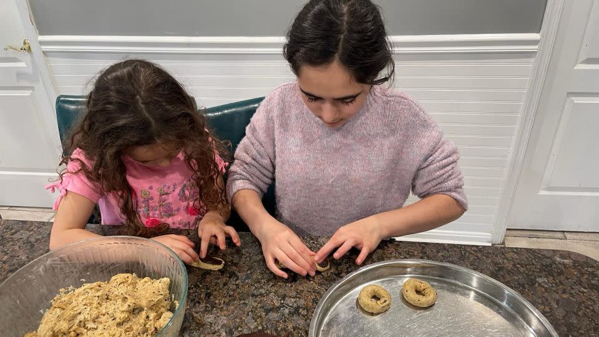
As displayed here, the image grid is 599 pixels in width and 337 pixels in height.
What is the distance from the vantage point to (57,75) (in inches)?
78.2

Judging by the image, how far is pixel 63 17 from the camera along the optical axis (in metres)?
1.83

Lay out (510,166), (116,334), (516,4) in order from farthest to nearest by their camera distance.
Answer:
(510,166), (516,4), (116,334)

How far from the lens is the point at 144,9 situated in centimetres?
175

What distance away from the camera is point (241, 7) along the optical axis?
5.56 ft

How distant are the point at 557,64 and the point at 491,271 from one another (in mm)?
1472

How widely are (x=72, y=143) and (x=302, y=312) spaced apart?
2.33 feet

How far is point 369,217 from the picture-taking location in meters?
0.87

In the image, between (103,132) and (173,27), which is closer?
(103,132)

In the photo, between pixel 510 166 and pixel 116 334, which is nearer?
pixel 116 334

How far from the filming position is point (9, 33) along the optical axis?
197cm

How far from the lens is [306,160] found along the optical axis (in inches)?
40.1

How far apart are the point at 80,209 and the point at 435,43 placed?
5.02 feet

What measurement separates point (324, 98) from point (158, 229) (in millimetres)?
507

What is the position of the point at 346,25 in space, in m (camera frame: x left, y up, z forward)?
(-0.10, 0.29, 0.74)

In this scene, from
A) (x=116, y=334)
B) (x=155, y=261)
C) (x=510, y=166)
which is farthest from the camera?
(x=510, y=166)

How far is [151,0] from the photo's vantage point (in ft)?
5.65

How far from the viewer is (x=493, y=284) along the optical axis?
696 mm

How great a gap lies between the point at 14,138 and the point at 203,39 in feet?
4.96

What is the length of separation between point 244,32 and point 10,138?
173 centimetres

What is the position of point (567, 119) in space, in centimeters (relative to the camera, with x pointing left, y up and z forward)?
(-137, 25, 186)

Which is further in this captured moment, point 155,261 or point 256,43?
point 256,43

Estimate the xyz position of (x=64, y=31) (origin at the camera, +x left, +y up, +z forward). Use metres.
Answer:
(1.21, 0.71, 1.87)
